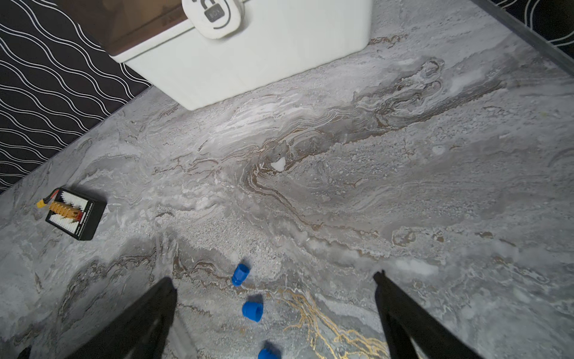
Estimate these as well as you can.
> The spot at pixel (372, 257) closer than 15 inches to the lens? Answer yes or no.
yes
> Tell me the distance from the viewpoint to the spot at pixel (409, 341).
Approximately 3.1 inches.
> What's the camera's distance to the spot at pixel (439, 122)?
Looks like 8.7 inches.
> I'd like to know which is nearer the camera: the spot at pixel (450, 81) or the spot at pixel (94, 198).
The spot at pixel (450, 81) is nearer.
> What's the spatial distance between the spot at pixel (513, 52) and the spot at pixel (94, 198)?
About 25.6 inches apart.
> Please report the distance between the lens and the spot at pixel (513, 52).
The spot at pixel (513, 52) sits about 8.5 inches away.
